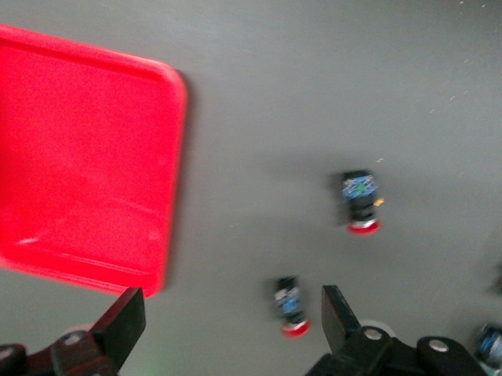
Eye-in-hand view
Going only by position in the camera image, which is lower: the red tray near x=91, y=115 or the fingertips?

In the camera image, the fingertips appear lower than the red tray near x=91, y=115.

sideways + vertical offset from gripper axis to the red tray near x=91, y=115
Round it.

Move the gripper 8 in left and 5 in up.

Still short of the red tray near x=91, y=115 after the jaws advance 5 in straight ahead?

Yes

